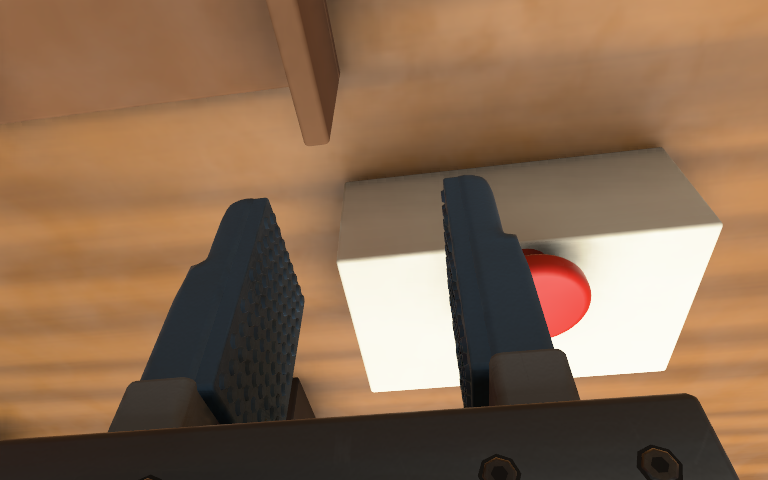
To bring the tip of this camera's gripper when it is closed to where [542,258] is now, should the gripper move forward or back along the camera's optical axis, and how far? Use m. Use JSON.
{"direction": "forward", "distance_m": 0.073}

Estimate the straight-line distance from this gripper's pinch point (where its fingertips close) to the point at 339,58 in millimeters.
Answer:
136

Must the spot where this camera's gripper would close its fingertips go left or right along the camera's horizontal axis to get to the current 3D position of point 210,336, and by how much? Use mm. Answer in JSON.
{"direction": "left", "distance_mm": 26}

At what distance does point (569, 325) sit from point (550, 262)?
3.7cm

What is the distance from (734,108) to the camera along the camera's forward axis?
9.93 inches

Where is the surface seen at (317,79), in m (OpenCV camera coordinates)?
(-0.023, -0.057, 0.179)

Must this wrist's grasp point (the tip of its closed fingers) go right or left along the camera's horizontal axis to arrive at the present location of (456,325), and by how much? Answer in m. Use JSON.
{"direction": "right", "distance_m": 0.019}

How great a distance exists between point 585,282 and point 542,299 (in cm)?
1.8

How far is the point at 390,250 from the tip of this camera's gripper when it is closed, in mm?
102

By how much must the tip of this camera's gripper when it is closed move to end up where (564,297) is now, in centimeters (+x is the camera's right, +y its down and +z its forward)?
(7.9, 2.2, 7.8)

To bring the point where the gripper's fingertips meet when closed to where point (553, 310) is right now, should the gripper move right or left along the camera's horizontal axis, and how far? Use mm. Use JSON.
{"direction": "right", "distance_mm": 76}

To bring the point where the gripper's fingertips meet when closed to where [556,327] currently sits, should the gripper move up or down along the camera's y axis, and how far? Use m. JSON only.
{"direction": "down", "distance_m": 0.037}

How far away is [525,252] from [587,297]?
1.26 inches

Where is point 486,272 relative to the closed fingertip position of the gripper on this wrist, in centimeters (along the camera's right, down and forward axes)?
(2.3, 0.4, -4.0)

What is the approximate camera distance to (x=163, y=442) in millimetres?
67

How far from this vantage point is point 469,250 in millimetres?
97

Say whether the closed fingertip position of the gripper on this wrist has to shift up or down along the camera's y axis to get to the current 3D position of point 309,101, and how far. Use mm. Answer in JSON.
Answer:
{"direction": "up", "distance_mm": 51}

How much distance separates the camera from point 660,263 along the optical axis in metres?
0.23

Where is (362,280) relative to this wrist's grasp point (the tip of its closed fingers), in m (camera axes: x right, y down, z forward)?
(-0.006, 0.018, 0.108)

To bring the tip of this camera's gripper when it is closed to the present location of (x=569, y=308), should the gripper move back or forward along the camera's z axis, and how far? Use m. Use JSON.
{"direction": "forward", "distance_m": 0.083}
